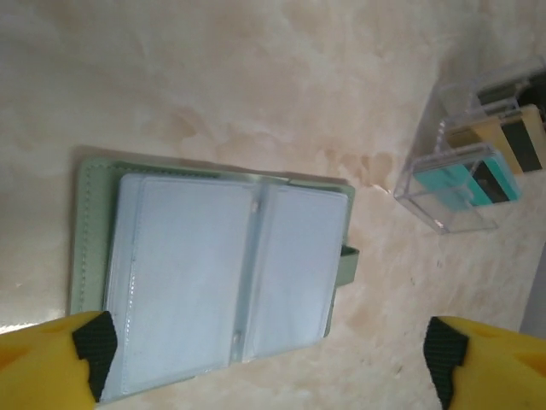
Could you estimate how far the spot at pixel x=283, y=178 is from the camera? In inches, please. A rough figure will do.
About 7 inches.
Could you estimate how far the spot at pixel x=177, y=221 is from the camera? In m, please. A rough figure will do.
About 0.15 metres.
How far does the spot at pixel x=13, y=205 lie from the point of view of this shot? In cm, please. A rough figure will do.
About 11 centimetres.
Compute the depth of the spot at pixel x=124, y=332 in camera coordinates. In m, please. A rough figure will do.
About 0.13 metres.
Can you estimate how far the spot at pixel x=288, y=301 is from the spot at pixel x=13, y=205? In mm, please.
About 140 millimetres.
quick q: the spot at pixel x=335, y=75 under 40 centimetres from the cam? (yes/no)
Yes.
